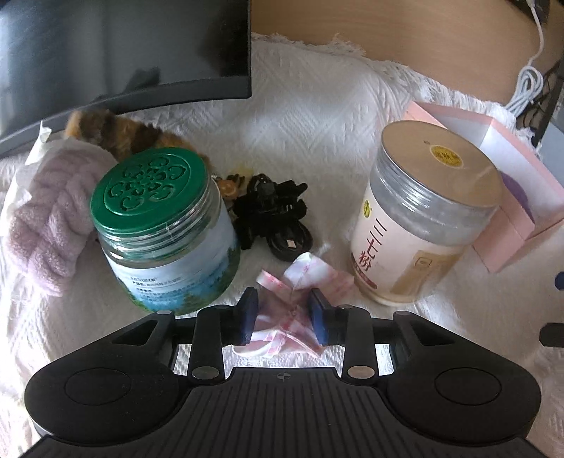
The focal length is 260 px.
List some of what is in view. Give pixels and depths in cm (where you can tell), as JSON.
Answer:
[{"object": "silver-lidded jar", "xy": [423, 218], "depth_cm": 10.5}, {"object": "dark monitor", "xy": [123, 53], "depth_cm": 13.5}, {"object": "coiled cable", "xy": [271, 211]}, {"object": "green-lidded jar", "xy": [162, 225], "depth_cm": 10.7}, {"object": "brown furry toy", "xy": [116, 134], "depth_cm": 16.7}, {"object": "crumpled pink-and-white plastic packet", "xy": [300, 282]}]

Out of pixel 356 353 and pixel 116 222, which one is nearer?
pixel 356 353

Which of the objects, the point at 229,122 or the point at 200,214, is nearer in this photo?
the point at 200,214

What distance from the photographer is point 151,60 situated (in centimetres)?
14.7

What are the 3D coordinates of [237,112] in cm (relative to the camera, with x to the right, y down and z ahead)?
(-5.2, -12.8, 25.6)

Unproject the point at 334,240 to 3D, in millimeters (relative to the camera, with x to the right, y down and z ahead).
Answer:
(37, 6, 200)

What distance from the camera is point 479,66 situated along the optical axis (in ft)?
0.88

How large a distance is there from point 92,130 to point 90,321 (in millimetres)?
143

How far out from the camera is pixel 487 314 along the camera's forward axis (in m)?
0.16

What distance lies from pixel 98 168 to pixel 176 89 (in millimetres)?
87

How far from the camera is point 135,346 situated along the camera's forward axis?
63 millimetres

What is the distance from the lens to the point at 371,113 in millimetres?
266

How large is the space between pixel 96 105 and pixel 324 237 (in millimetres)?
225

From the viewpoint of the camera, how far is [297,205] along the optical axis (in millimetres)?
196

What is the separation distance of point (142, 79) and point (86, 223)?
0.12 metres

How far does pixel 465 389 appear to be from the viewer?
45mm

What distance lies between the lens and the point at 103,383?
0.05 meters

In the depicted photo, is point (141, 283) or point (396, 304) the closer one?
point (141, 283)
